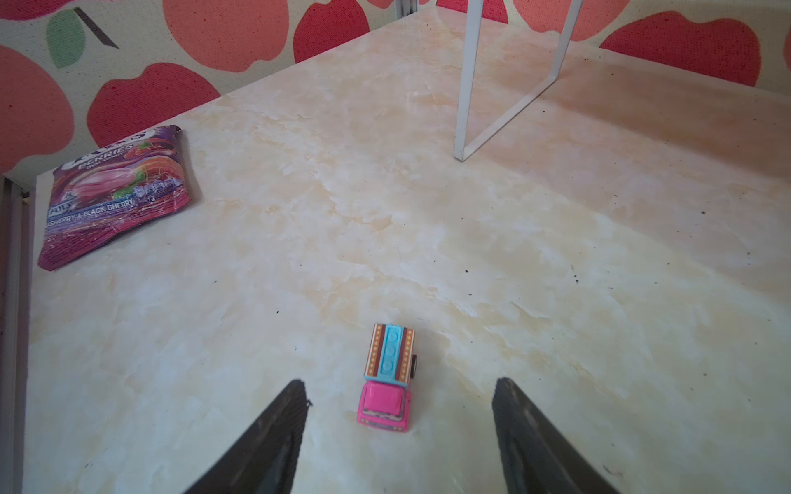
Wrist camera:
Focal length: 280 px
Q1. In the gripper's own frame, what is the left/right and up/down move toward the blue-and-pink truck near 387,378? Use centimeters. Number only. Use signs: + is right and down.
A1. [-0.6, 4.4]

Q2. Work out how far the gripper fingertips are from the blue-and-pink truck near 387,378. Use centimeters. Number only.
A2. 6.1

